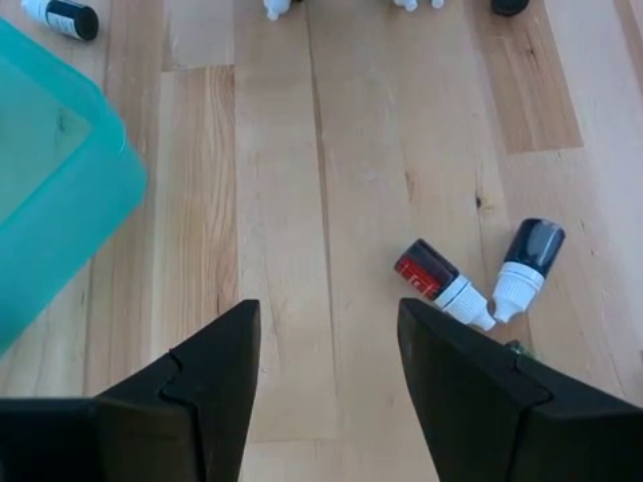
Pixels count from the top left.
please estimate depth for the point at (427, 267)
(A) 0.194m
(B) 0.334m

A

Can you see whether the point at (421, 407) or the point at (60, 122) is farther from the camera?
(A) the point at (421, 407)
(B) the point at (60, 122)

B

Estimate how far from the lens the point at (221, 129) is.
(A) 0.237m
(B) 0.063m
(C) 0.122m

A

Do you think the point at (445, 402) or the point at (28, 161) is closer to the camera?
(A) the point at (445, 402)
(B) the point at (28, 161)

A

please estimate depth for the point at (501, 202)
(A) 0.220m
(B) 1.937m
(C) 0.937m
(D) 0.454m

A

